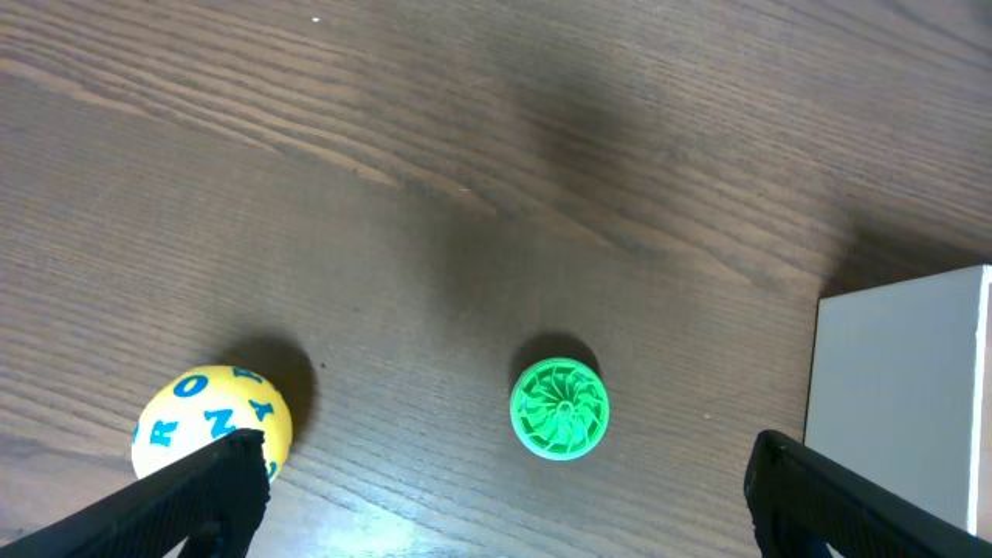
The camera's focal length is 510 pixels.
Operator: If a laser pointer's dot moved from the green disc to the yellow ball on a screen displaying this picture, would it travel left or right?
Robot: left
Operator: Turning the photo 90 degrees so its right edge becomes the bottom, would the yellow ball be below or above the gripper?
Robot: above
